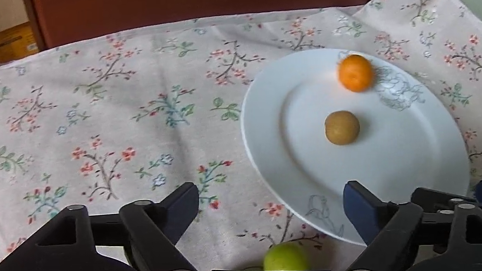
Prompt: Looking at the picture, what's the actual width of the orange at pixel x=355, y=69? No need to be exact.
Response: Roughly 3cm.

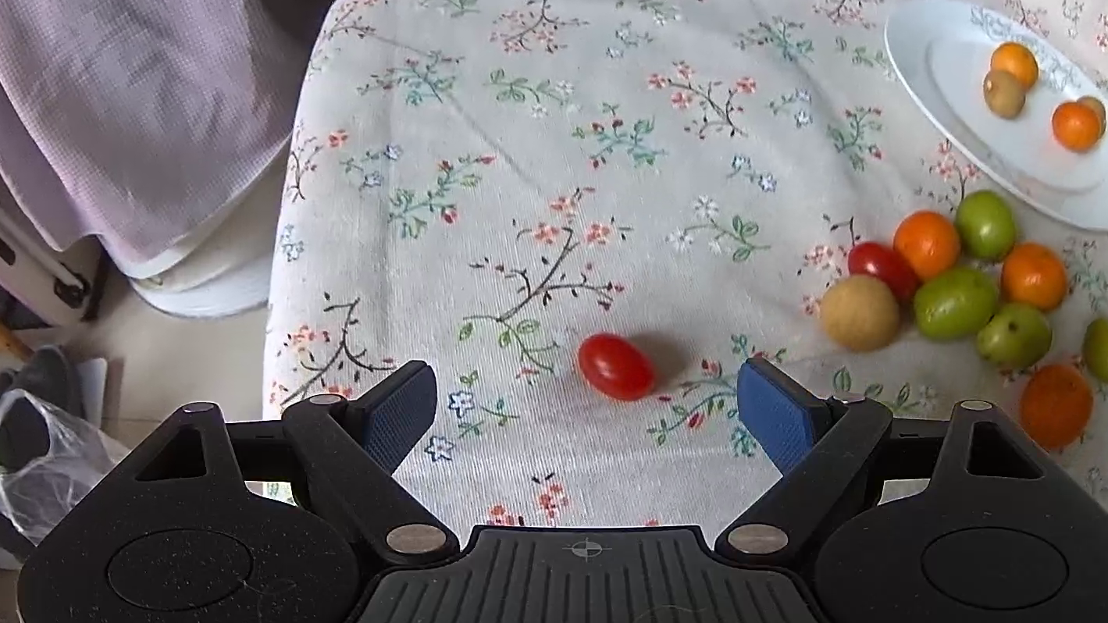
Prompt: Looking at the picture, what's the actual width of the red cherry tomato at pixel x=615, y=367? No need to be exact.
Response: Roughly 2cm.

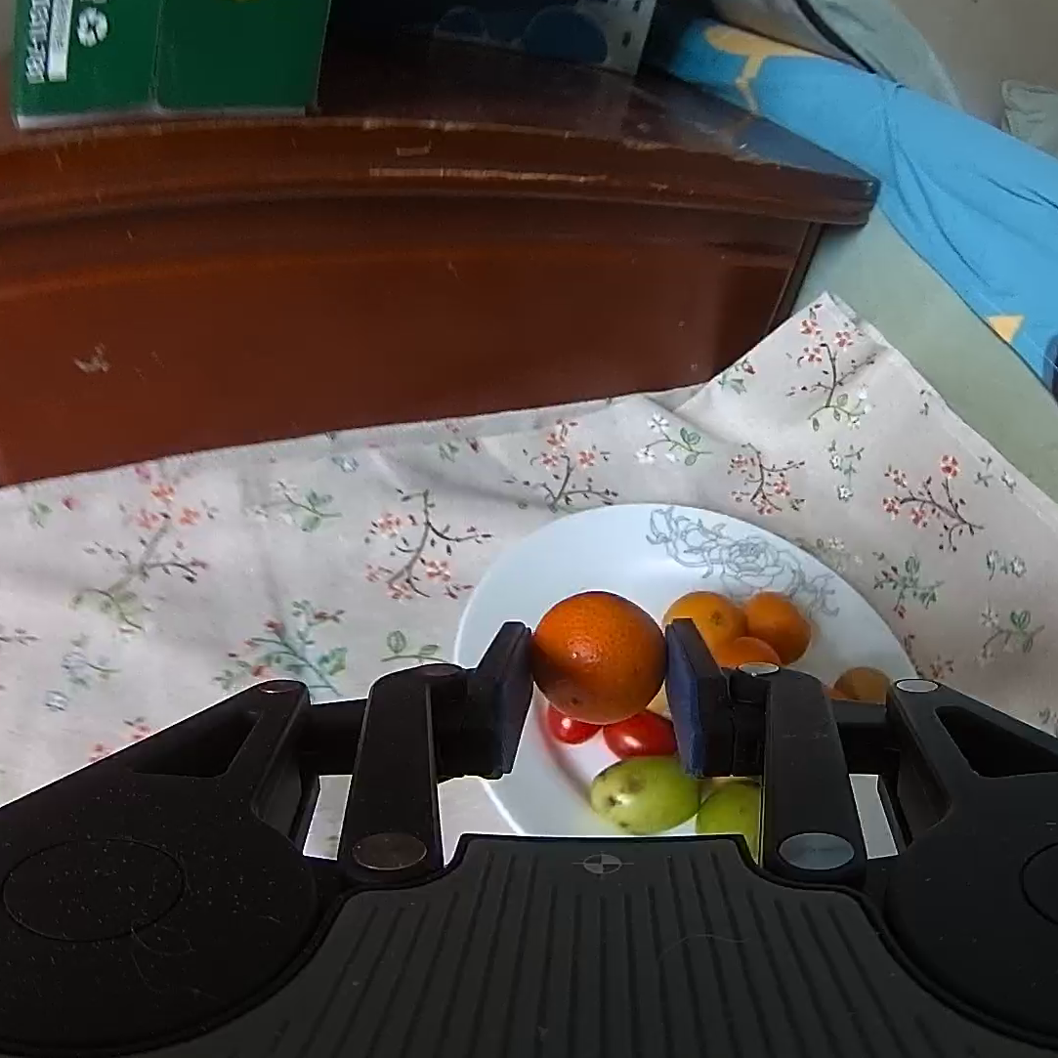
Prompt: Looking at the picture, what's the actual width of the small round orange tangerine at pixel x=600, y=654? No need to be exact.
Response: Roughly 3cm.

